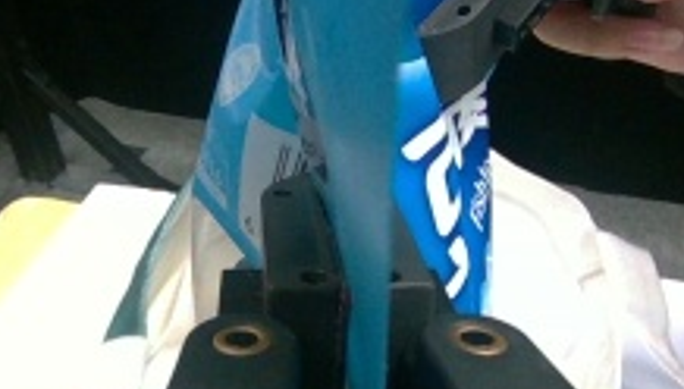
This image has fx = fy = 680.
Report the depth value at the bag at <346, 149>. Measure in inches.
About 2.8 in from the camera.

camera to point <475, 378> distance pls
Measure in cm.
Roughly 6.9 cm from the viewpoint.

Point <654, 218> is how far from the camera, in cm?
Depth: 145.2 cm.

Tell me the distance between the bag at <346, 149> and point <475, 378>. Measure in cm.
Close to 2.6 cm.

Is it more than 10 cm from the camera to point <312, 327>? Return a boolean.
false

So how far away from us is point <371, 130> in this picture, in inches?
Somewhere near 2.5 in.

